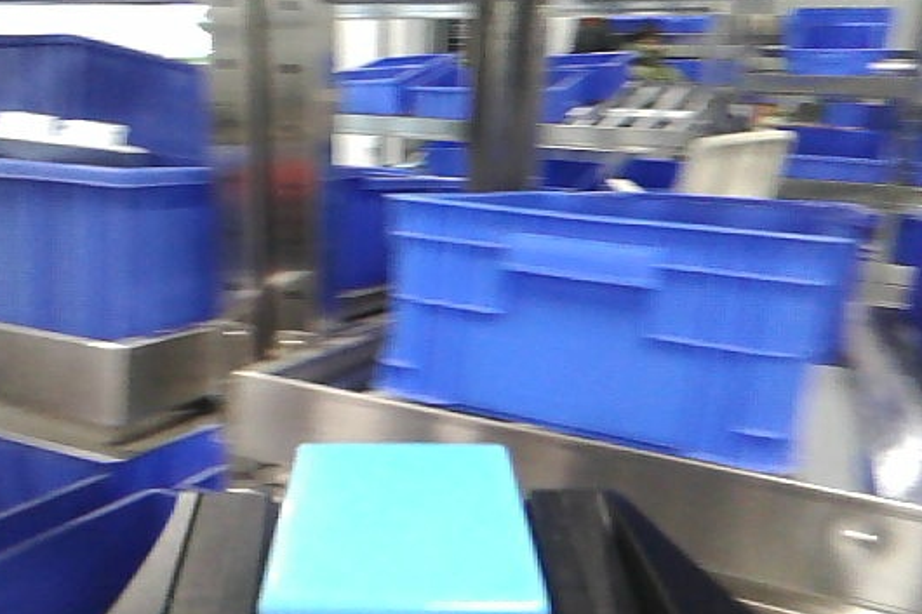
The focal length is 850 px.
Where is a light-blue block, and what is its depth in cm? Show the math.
Location: (399, 602)
Edge pixels: (260, 605), (548, 605)
Apparent size = 548 − 260 = 288 px
Physical size ≈ 3.0 cm
Distance = focal length × physical size / apparent size = 850 × 3.0 / 288 = 8.9 cm
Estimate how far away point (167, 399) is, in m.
0.790
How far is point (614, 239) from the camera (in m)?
0.598
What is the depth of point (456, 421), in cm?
58.5
